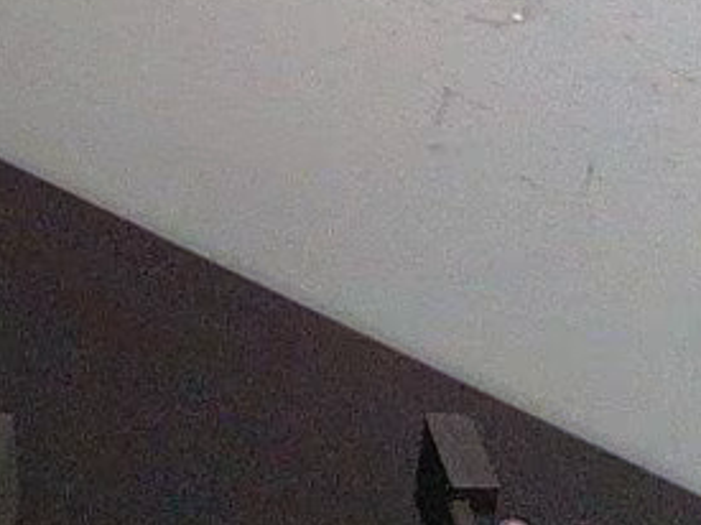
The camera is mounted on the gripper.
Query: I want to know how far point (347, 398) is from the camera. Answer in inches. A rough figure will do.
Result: Depth: 16 inches.
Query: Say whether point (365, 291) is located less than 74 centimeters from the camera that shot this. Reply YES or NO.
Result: YES.
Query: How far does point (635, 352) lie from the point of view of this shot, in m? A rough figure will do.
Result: Roughly 0.46 meters from the viewpoint.
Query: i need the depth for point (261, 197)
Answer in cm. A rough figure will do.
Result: Somewhere near 44 centimeters.
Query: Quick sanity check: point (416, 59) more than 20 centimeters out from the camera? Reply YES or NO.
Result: YES.
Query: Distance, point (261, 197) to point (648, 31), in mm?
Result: I get 169 millimeters.
